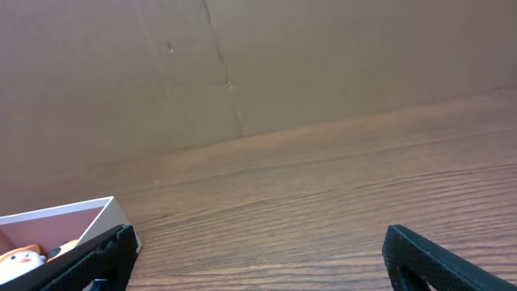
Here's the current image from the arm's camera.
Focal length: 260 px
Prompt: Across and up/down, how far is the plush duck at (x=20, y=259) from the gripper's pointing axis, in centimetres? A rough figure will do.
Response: left: 31; down: 21

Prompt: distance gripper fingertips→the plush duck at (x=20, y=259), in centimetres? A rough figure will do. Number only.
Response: 42

